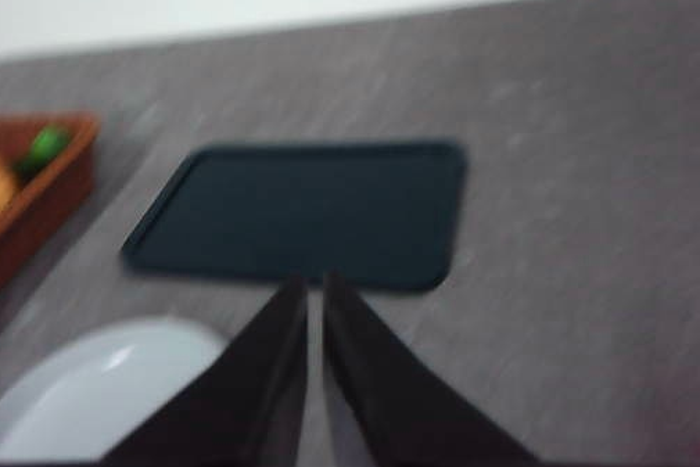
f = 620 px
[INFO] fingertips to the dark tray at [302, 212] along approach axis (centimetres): 34
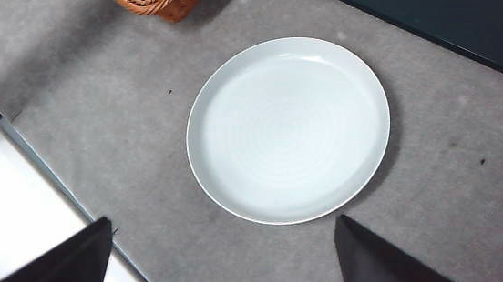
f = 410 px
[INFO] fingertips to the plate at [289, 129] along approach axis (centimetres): 25
